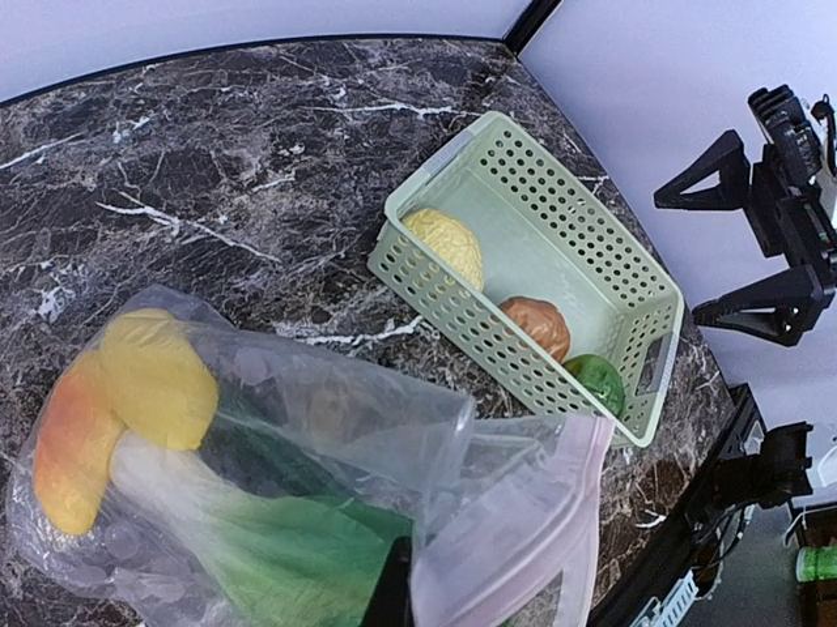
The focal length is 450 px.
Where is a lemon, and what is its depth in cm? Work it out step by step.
Pixel: (449, 238)
Endpoints: (419, 211), (481, 267)
Span in pixels = √((481 − 419)² + (267 − 211)²) = 84 px
Actual span ≈ 6.7 cm
Distance = focal length × actual span / span in pixels = 450 × 6.7 / 84 = 35.9 cm
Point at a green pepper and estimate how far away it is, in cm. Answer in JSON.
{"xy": [591, 371], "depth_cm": 37.1}
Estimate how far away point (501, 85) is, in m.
0.59
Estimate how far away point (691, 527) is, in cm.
42.3
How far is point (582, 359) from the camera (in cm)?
38.3
